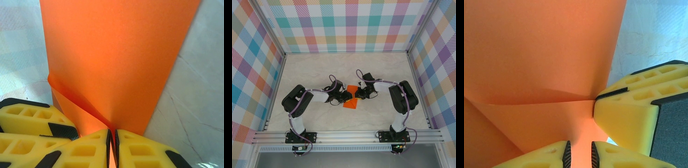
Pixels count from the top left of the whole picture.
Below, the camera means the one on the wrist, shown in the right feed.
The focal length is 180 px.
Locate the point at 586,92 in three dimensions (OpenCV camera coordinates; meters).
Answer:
(0.007, 0.005, 0.114)

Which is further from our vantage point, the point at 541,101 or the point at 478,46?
the point at 541,101

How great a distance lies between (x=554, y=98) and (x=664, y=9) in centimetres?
15.9

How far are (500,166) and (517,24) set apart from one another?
0.173 feet

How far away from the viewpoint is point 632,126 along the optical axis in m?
0.09

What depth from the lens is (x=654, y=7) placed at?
162mm

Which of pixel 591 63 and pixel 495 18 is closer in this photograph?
pixel 495 18

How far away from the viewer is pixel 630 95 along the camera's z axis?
10.0 centimetres

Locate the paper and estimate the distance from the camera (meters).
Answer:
[540,39], 0.078 meters

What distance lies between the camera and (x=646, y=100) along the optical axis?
89mm

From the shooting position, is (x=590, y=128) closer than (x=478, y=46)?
No

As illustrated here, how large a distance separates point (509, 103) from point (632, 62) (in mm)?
115

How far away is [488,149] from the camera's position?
0.238 ft

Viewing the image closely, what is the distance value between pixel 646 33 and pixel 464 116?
0.15m

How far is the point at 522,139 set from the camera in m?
0.08

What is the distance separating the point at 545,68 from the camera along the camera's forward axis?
0.275 ft

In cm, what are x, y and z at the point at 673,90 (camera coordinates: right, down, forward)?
(5.0, 0.3, 9.2)

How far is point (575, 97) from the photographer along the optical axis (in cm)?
10.7
